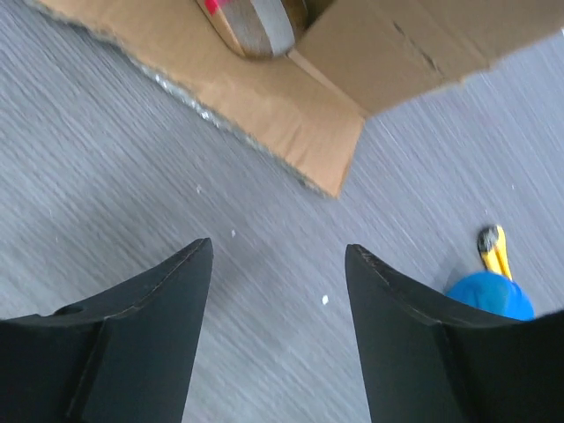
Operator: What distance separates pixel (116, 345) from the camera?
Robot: 7cm
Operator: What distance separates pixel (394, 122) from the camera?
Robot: 30cm
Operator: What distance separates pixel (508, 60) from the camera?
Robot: 40cm
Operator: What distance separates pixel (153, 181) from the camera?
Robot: 20cm
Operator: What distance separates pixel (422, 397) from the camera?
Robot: 7cm
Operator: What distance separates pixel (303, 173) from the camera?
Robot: 23cm
